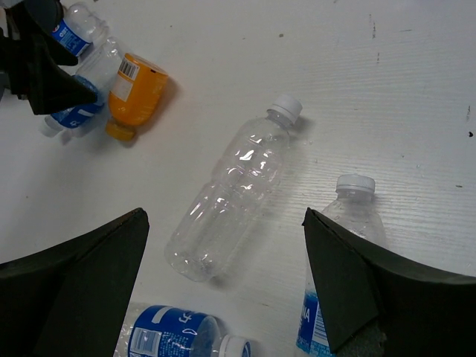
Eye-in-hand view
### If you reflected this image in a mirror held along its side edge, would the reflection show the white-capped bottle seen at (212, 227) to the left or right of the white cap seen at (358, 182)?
Right.

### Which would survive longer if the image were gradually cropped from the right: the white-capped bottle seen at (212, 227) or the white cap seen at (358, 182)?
The white-capped bottle.

